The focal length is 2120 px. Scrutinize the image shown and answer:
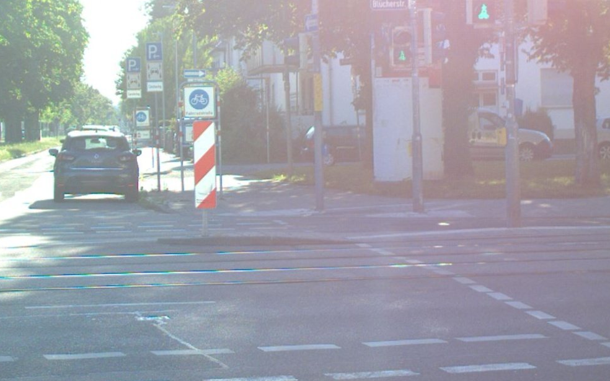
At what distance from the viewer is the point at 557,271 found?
18.9 meters

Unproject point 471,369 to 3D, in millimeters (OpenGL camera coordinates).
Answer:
(972, -1042, -12510)

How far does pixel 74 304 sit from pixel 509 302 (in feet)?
11.0

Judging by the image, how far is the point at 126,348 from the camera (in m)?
13.7

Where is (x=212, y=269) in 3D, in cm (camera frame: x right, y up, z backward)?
(-86, -74, -1990)

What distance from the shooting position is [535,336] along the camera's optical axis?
14.1 m

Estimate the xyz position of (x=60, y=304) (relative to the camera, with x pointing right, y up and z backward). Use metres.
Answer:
(-1.91, -0.88, -16.55)

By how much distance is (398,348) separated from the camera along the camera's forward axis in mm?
13709

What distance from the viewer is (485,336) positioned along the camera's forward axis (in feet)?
47.0

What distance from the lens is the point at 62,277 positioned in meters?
19.5

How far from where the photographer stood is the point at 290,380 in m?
12.1

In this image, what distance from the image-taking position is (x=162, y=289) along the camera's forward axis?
17832 millimetres

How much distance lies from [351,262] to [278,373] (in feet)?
26.2

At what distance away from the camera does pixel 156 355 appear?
13.4 metres
